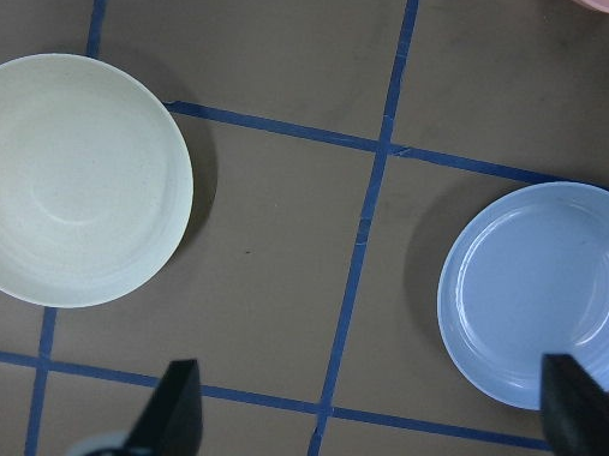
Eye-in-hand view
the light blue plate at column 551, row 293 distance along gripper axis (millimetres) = 324
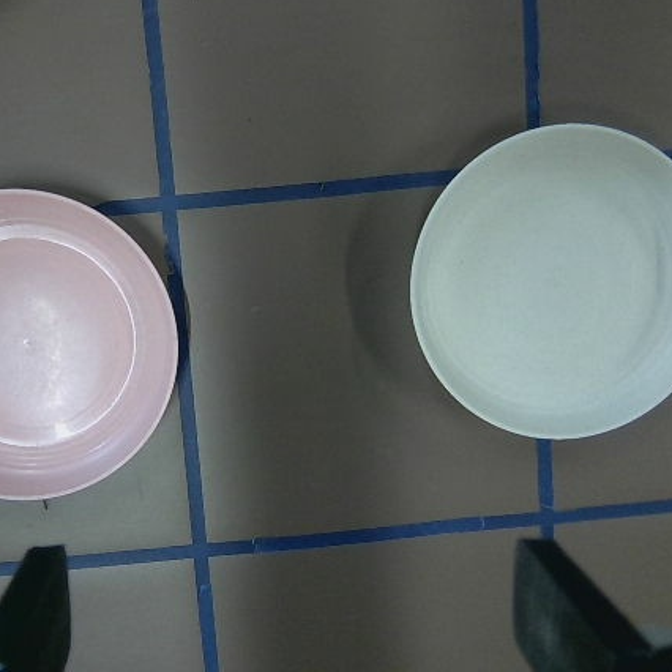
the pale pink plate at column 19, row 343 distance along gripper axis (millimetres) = 331
